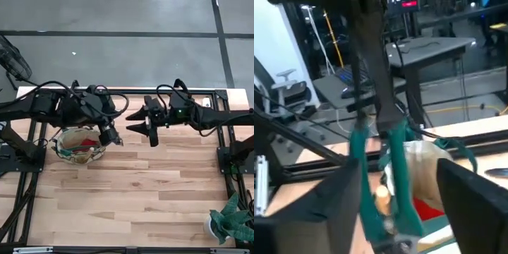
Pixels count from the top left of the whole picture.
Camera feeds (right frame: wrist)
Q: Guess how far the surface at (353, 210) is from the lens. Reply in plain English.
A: The camera sees the surface at (353, 210) at a depth of 8.8 centimetres.
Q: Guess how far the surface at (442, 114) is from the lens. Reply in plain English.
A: The camera sees the surface at (442, 114) at a depth of 264.4 centimetres.
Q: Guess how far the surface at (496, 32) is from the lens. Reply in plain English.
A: The camera sees the surface at (496, 32) at a depth of 236.9 centimetres.
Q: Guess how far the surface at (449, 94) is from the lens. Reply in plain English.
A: The camera sees the surface at (449, 94) at a depth of 308.3 centimetres.
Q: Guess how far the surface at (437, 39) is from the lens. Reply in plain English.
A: The camera sees the surface at (437, 39) at a depth of 130.7 centimetres.
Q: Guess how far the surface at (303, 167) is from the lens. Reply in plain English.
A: The camera sees the surface at (303, 167) at a depth of 69.2 centimetres.
